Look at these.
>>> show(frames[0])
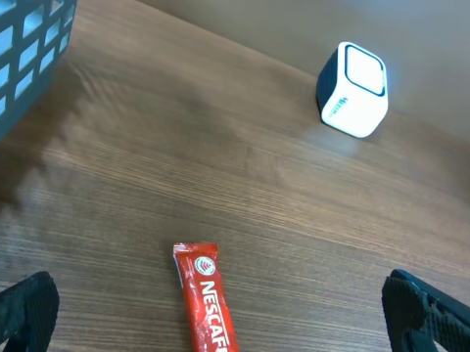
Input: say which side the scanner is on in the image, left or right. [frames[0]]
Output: right
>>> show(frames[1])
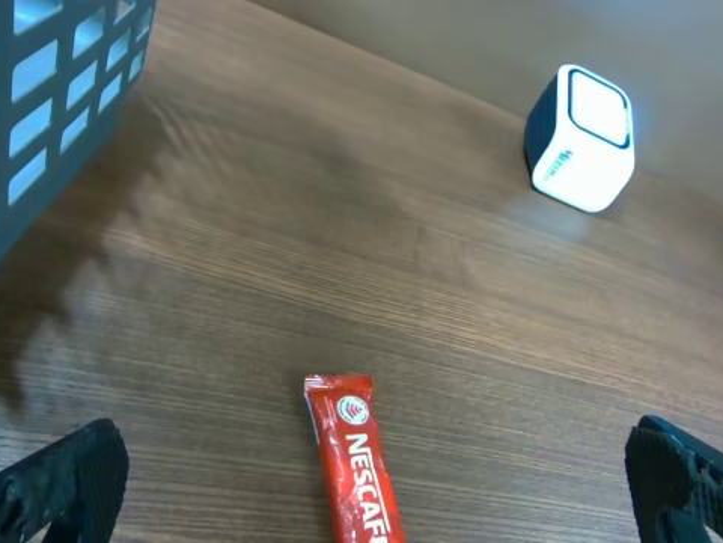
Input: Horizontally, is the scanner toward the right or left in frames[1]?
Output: right
